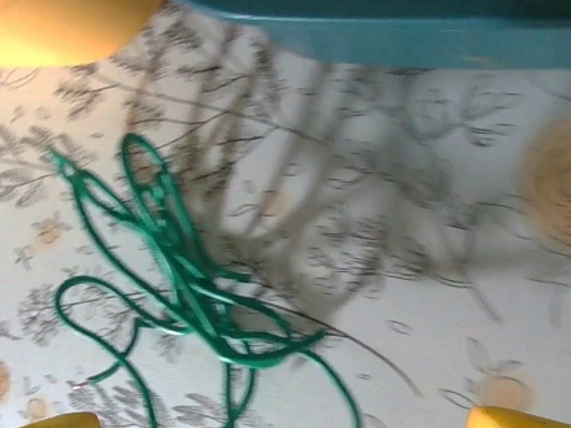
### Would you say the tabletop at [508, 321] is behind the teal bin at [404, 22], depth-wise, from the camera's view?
Yes.

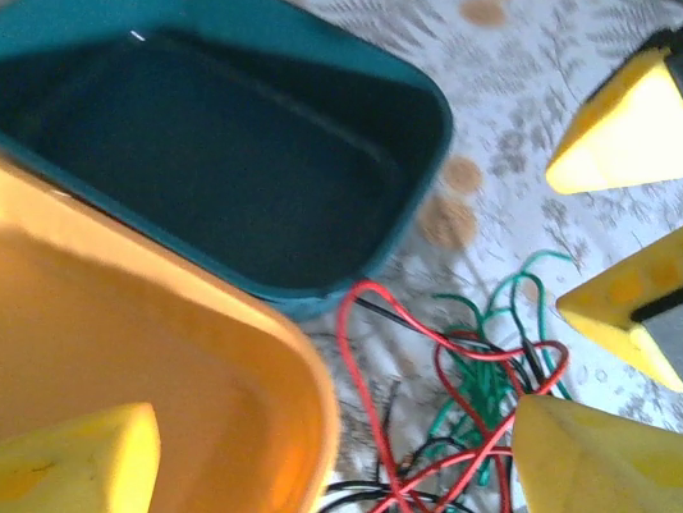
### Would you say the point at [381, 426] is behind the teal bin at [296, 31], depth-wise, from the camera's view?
No.

